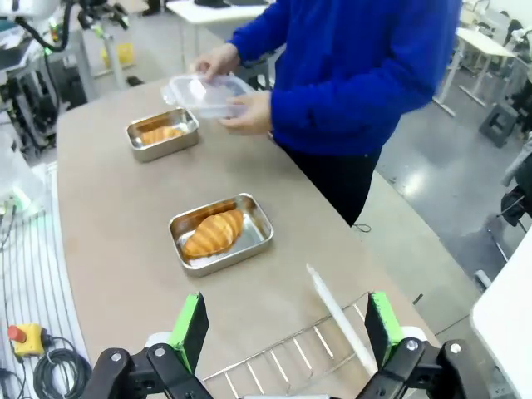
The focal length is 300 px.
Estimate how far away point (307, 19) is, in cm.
53.5
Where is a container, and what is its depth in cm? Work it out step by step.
Location: (255, 237)
Edges: (210, 204), (234, 263)
Size in the image = sqrt((234 - 210)^2 + (263 - 204)^2) = 64 px
True size ≈ 13.0 cm
Distance from the camera = focal length * true size / size in the image = 300 * 13.0 / 64 = 60.9 cm
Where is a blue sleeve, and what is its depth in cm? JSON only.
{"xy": [397, 87], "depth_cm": 46.9}
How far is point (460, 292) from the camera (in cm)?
149.3
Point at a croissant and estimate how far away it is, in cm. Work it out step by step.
Location: (217, 233)
Edges: (185, 242), (242, 227)
Size in the image = sqrt((242 - 185)^2 + (242 - 227)^2) = 59 px
True size ≈ 12.1 cm
Distance from the camera = focal length * true size / size in the image = 300 * 12.1 / 59 = 61.5 cm
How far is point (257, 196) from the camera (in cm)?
68.9
